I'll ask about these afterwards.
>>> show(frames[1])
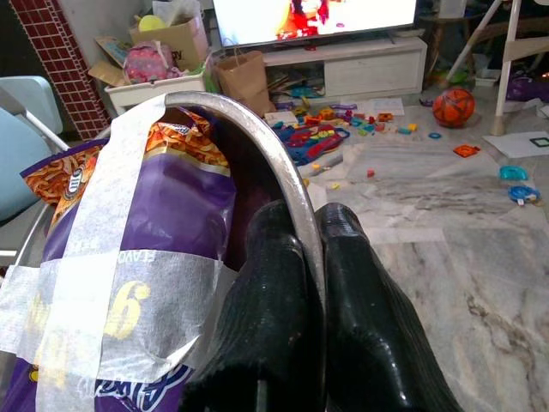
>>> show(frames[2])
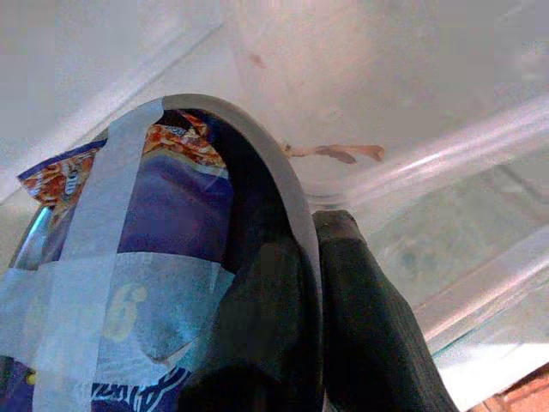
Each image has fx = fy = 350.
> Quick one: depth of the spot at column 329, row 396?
The spot at column 329, row 396 appears at a camera distance of 0.064 m.
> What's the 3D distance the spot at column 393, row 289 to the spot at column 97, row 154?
The distance separating the spot at column 393, row 289 and the spot at column 97, row 154 is roughly 0.115 m.
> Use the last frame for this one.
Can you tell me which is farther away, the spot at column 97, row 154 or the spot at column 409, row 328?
Between the spot at column 409, row 328 and the spot at column 97, row 154, the one that lies farther from the camera is the spot at column 97, row 154.
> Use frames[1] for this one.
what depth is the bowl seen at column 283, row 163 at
The camera depth at the bowl seen at column 283, row 163 is 0.097 m.
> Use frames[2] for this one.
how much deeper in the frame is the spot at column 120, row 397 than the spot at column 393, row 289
Relative to the spot at column 393, row 289, the spot at column 120, row 397 is further back by 0.023 m.
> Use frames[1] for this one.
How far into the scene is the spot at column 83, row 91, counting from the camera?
The depth of the spot at column 83, row 91 is 1.554 m.
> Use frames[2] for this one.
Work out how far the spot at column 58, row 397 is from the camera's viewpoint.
The distance between the lens and the spot at column 58, row 397 is 0.095 m.
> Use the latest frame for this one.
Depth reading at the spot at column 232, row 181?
From where the picture was taken, the spot at column 232, row 181 is about 0.118 m away.
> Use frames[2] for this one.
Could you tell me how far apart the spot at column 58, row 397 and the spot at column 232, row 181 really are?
The spot at column 232, row 181 lies at a distance from the spot at column 58, row 397 of about 0.078 m.
